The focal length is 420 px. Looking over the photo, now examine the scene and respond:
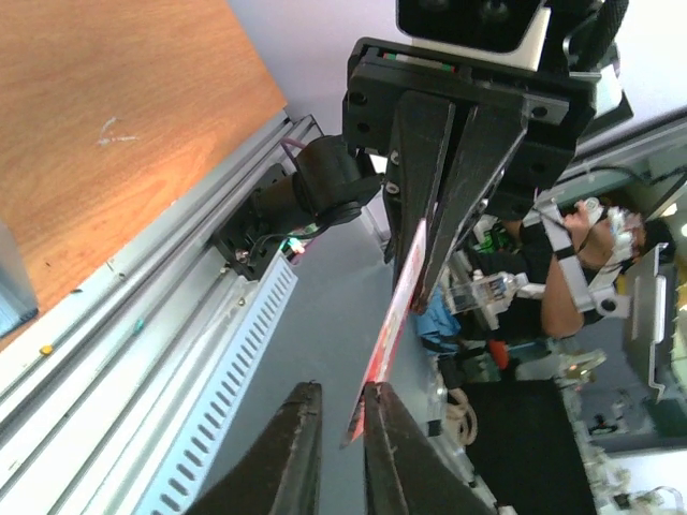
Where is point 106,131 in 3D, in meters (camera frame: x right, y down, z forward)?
(-0.197, -0.104, 0.351)

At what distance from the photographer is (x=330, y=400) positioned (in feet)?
1.642

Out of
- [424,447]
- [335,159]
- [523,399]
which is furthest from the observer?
[523,399]

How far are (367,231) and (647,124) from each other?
0.471m

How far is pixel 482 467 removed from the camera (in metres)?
1.244

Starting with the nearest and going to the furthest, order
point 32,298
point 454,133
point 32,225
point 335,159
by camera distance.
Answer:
point 454,133, point 32,298, point 32,225, point 335,159

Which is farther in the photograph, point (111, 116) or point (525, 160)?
point (111, 116)

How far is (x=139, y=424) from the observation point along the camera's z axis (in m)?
0.290

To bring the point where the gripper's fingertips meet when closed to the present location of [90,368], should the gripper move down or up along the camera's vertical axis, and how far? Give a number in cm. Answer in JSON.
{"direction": "down", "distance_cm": 4.2}

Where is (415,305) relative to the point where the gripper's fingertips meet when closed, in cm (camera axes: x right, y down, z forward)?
(2.7, -1.6, 5.5)

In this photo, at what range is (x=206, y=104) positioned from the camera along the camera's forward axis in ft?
1.598

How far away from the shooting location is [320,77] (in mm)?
713

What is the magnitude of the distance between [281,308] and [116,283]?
191 millimetres

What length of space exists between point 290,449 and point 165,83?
1.515 ft

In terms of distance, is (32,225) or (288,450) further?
(32,225)

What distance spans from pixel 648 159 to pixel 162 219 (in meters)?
0.717

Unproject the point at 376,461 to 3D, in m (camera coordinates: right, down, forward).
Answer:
(0.006, 0.033, 0.066)

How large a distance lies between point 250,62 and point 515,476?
1.243 meters

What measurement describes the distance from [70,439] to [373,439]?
0.856ft

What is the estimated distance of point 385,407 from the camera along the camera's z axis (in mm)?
78

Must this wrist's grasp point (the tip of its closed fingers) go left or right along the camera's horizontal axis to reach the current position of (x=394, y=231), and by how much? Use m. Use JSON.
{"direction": "right", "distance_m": 0.023}

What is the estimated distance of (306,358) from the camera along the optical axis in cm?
48.7

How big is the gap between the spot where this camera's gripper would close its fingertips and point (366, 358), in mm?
537

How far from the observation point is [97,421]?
0.882 feet

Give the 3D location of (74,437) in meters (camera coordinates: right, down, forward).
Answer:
(-0.163, 0.112, 0.255)

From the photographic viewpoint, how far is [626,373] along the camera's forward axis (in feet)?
10.166

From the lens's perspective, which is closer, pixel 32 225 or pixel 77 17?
pixel 32 225
